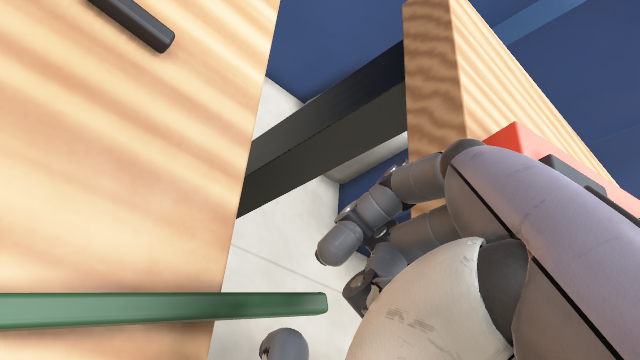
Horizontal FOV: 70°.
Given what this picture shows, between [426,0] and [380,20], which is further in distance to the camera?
[380,20]

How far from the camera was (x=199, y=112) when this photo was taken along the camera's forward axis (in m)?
0.173

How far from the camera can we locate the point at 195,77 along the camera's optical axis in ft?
0.583

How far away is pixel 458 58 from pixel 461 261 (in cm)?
30.5

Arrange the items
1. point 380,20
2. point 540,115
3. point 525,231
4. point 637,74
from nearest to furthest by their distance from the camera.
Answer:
point 525,231 < point 540,115 < point 637,74 < point 380,20

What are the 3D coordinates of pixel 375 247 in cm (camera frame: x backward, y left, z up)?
(-14.8, -1.8, -2.2)

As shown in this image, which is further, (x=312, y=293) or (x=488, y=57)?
(x=488, y=57)

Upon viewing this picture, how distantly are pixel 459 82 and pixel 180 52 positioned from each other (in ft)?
0.739

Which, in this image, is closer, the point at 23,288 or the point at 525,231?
the point at 525,231

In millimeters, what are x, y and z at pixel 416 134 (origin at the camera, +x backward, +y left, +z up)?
(-346, -73, 34)

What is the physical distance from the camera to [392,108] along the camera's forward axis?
453 millimetres

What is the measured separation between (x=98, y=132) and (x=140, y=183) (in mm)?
20

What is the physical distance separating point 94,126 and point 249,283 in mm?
1002

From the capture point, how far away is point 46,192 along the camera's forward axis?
12.4 cm

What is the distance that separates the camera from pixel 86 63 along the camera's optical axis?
0.481ft

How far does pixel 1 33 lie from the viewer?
13.1 cm

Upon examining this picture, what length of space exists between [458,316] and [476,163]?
0.131 ft

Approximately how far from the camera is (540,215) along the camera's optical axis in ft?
0.257

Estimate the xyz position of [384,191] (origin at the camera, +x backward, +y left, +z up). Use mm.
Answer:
(-155, -22, -4)

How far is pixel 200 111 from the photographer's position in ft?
0.569

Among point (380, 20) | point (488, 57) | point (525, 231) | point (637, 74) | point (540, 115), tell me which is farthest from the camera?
point (380, 20)

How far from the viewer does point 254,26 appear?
0.216 metres

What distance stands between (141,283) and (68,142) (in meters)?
0.046
